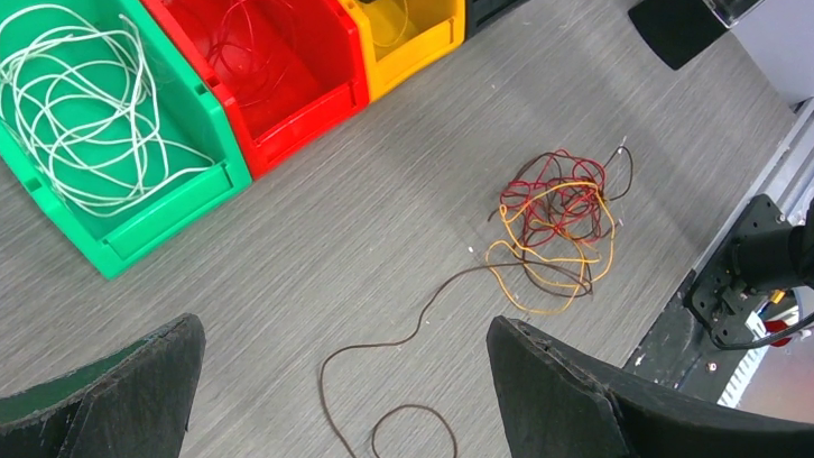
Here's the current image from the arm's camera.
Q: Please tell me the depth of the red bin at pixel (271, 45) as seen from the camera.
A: roughly 0.415 m
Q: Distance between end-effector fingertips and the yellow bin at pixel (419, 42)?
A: roughly 0.337 m
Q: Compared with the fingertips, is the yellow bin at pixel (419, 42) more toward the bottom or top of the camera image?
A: top
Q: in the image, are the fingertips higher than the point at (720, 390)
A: yes
